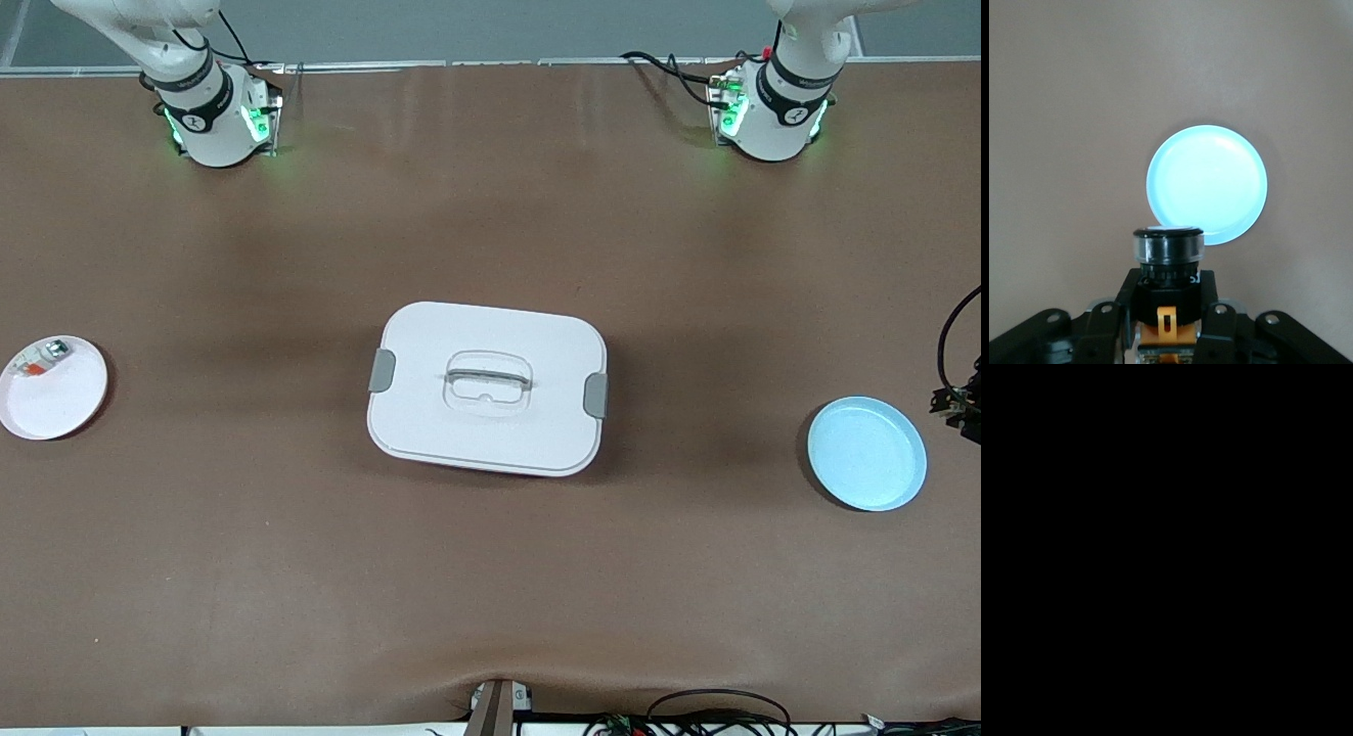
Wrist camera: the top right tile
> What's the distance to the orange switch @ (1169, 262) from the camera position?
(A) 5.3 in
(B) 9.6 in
(A)
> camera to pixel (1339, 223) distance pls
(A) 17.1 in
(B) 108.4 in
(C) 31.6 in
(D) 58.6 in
(A)
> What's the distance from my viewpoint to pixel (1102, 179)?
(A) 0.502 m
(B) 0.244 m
(A)
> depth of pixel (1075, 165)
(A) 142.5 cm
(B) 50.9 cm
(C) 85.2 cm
(B)
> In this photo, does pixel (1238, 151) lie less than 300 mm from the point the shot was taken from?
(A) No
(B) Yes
(A)
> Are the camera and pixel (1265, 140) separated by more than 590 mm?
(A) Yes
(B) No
(B)
